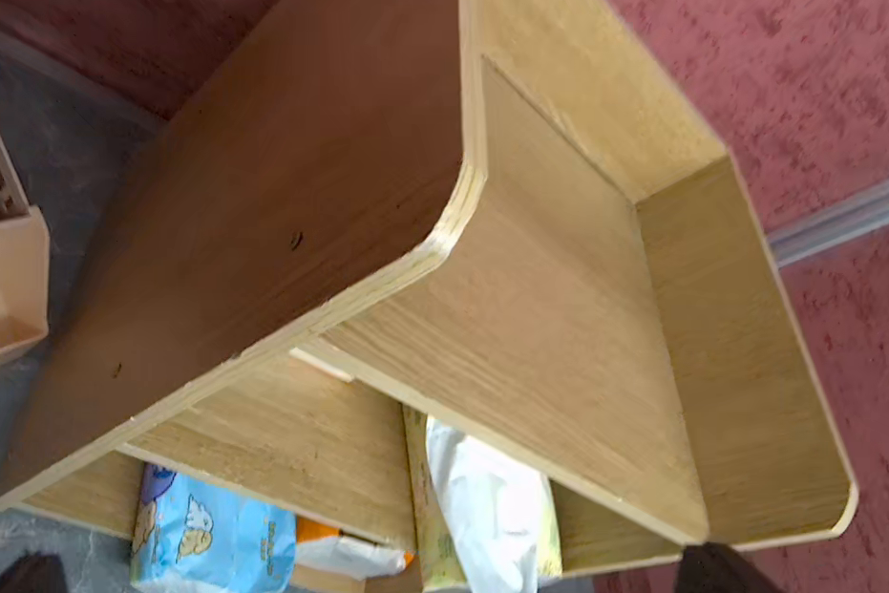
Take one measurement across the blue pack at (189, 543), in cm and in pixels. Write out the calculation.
Physical size ~ 11.3 cm
Endpoints: (136, 525), (288, 578)
Apparent size = sqrt((288 - 136)**2 + (578 - 525)**2) = 161 px
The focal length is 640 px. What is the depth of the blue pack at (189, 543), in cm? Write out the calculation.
Distance from the camera = focal length * physical size / apparent size = 640 * 11.3 / 161 = 44.9 cm
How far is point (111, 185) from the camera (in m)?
0.571
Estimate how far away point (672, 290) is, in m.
0.468
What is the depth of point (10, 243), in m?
0.416
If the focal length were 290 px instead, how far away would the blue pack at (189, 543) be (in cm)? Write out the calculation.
Distance from the camera = focal length * physical size / apparent size = 290 * 11.3 / 161 = 20.4 cm
